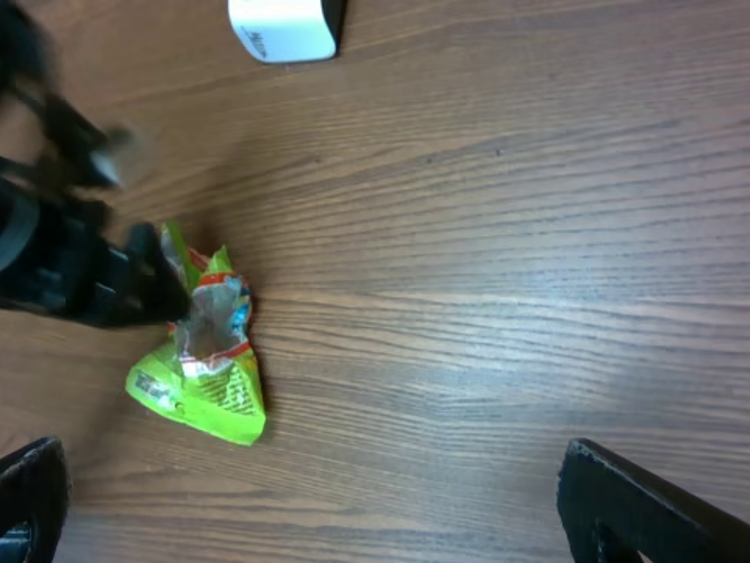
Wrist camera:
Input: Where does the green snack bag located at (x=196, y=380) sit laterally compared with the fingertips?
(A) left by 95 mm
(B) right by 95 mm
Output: A
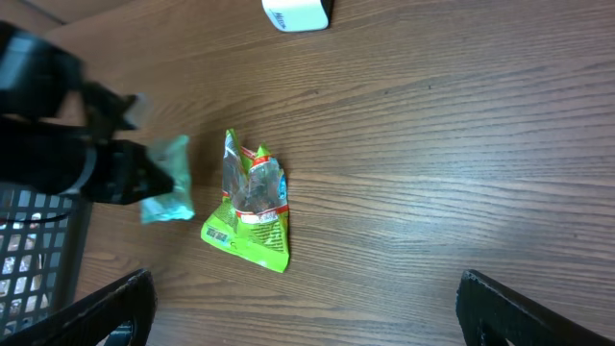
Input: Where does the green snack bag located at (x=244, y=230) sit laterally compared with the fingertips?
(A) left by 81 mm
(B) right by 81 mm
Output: A
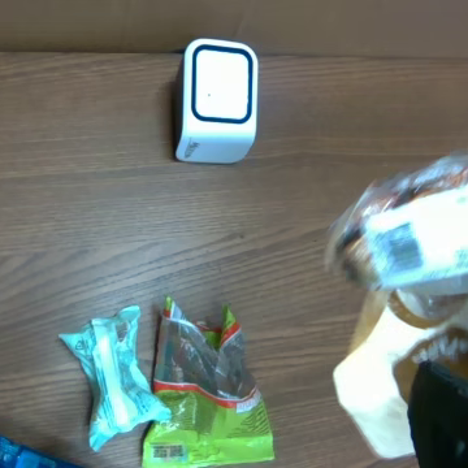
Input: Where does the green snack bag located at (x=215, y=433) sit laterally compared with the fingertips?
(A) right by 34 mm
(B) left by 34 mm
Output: A
